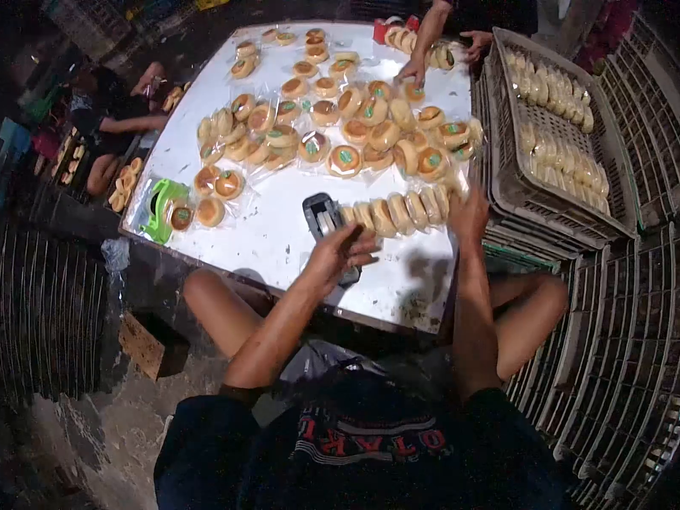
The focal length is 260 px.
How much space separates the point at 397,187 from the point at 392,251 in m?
0.169

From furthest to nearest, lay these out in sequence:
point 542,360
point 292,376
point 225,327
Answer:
point 542,360 > point 225,327 > point 292,376

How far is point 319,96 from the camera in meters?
0.725

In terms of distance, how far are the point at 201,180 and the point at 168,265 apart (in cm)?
48.6

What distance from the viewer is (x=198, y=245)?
0.690 metres

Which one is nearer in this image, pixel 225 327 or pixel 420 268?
pixel 225 327

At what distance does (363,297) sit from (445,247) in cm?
23.5

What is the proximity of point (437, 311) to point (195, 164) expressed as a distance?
865mm

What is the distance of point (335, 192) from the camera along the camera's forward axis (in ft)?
2.182

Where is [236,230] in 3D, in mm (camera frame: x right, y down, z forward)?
(-288, -68, 686)

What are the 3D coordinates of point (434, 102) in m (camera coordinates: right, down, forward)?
(0.318, -0.507, 0.723)

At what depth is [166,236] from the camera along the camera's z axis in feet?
2.256

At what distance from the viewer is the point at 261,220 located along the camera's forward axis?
0.686 meters

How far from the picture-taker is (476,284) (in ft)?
1.410

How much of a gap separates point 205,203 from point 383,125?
534 mm

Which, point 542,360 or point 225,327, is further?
point 542,360

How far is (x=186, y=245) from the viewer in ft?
2.282

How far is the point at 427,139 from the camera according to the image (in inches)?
25.08

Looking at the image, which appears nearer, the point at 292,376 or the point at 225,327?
the point at 292,376

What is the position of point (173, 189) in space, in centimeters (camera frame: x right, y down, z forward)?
(-48.8, -19.3, 63.9)

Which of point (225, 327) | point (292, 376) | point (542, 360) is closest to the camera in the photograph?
point (292, 376)

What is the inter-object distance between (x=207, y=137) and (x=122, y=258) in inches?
31.35

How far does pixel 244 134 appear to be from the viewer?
0.710 m
